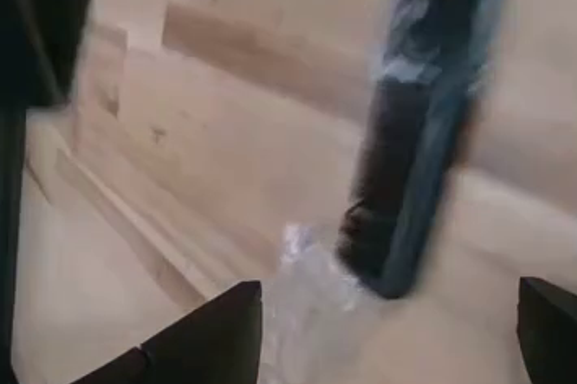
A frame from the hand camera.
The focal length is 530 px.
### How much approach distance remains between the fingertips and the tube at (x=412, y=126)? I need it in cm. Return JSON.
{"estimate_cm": 4}

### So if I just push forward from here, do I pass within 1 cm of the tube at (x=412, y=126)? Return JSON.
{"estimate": false}

